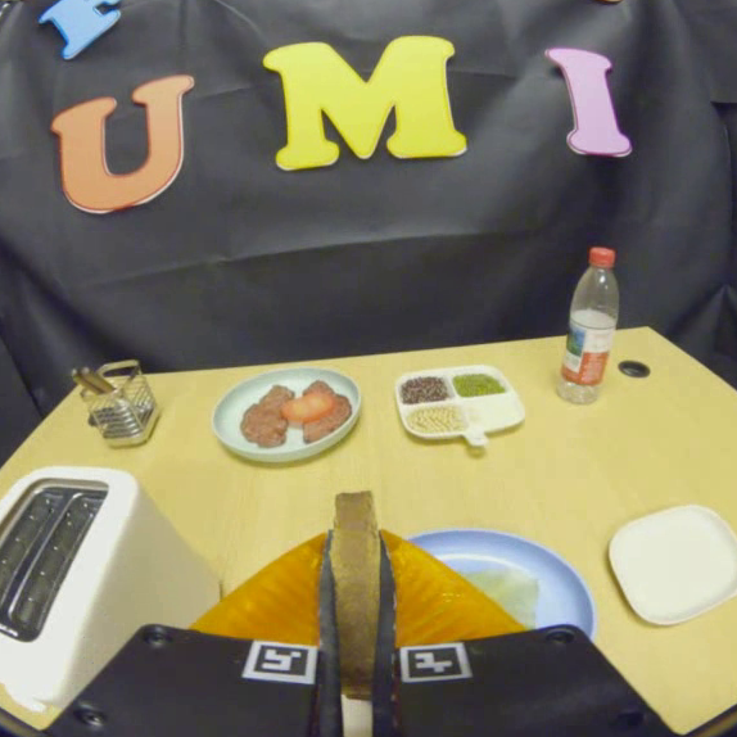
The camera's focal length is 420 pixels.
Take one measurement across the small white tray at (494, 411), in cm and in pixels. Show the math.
Real span: about 16.9 cm
Edges: (398, 411), (520, 402)
Apparent span = sqrt((520 - 398)^2 + (411 - 402)^2) = 122 px
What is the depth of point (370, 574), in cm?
10.5
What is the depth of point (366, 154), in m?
0.698
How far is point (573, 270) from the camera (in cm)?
82.5
